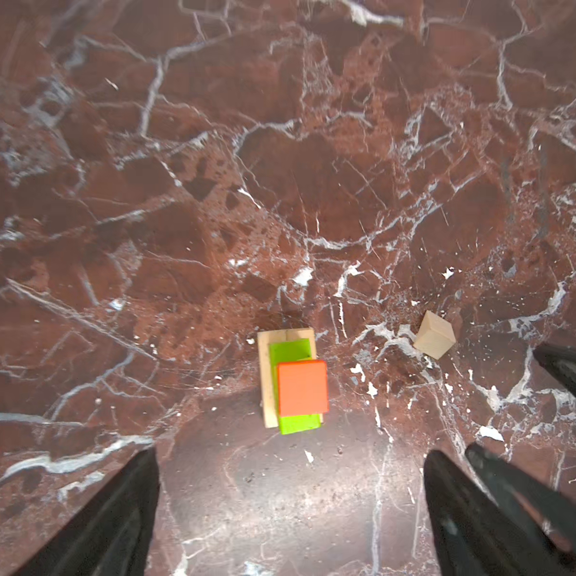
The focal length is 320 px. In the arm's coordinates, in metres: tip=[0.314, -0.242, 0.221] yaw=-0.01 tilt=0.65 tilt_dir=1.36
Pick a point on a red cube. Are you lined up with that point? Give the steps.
Red cube: at (303, 388)
Where the gripper would land if it went straight down: (256, 387)
Error right in the image ≈ 0.023 m
Error up in the image ≈ 0.010 m
Image right, in the arm's axes = (cos(yaw), sin(yaw)) = (cos(-0.01), sin(-0.01)) = (1.000, -0.010)
Image up, in the arm's axes = (-sin(yaw), cos(yaw)) = (0.010, 1.000)
Move = error right × image right + error up × image up = 0.023 × (1.000, -0.010) + 0.010 × (0.010, 1.000) = (0.023, 0.010) m
Target = tip + move = (0.314, -0.242) + (0.023, 0.010) = (0.337, -0.232) m
Distance to move = √(0.023² + 0.010²) = 0.025 m
Lined up (within 0.02 m)? 0.025 ≥ 0.02, so no
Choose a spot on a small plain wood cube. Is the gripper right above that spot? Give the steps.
Small plain wood cube: at (434, 341)
Where the gripper would land if it went straight down: (256, 387)
Error right in the image ≈ 0.174 m
Error up in the image ≈ 0.039 m
Image right, in the arm's axes = (cos(yaw), sin(yaw)) = (cos(-0.01), sin(-0.01)) = (1.000, -0.010)
Image up, in the arm's axes = (-sin(yaw), cos(yaw)) = (0.010, 1.000)
Move = error right × image right + error up × image up = 0.174 × (1.000, -0.010) + 0.039 × (0.010, 1.000) = (0.174, 0.037) m
Target = tip + move = (0.314, -0.242) + (0.174, 0.037) = (0.488, -0.205) m
Distance to move = √(0.174² + 0.037²) = 0.178 m
Lined up (within 0.02 m)? 0.178 ≥ 0.02, so no
